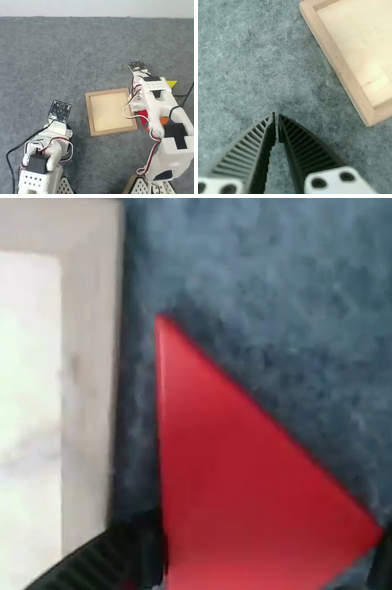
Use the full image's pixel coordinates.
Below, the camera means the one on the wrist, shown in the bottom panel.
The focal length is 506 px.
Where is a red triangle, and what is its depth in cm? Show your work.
Pixel: (244, 494)
Edge pixels: (162, 504), (350, 496)
Size in the image = sqrt((350 - 162)^2 + (504 - 496)^2) = 188 px
Actual size ≈ 4.0 cm
Depth = focal length * actual size / size in the image = 506 * 4.0 / 188 = 10.8 cm
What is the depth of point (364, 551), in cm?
11.1
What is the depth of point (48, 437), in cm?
10.6
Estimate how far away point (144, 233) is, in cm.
9.1
